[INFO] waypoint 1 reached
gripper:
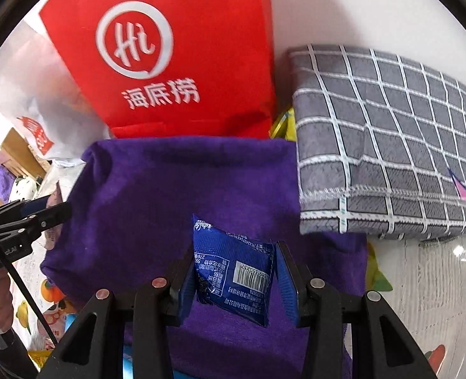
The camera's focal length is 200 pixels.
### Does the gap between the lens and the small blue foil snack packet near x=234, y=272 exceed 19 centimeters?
No

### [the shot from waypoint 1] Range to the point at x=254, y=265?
~10 centimeters

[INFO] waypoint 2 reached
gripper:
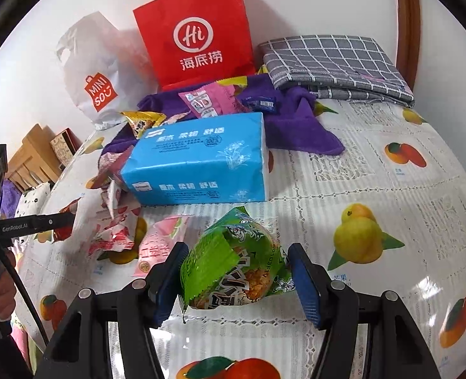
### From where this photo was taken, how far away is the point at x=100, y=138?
~42 centimeters

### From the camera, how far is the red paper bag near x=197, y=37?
~31 centimeters

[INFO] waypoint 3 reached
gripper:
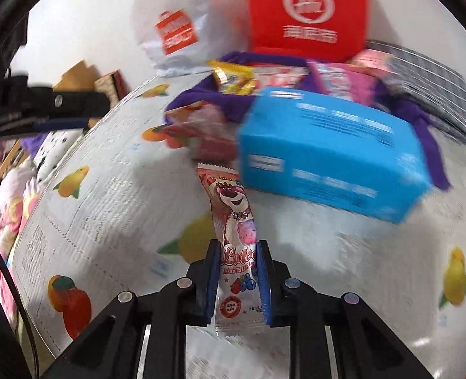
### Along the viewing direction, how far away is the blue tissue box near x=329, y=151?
~11 centimeters

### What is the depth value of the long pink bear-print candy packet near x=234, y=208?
~13 centimeters

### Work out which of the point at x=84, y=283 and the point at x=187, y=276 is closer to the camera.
The point at x=187, y=276

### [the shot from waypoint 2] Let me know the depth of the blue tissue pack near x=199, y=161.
~17 centimeters

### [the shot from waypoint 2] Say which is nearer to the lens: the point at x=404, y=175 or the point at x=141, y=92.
The point at x=404, y=175

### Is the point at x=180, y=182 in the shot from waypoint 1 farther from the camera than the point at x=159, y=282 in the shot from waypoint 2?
Yes

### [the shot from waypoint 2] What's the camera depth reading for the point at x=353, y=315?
~5 centimeters

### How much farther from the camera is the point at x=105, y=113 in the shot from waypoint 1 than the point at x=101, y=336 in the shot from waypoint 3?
16 centimeters

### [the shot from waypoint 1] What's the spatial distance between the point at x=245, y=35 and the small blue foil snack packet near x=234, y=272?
~16 centimeters

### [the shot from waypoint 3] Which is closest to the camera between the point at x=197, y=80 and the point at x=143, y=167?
The point at x=143, y=167

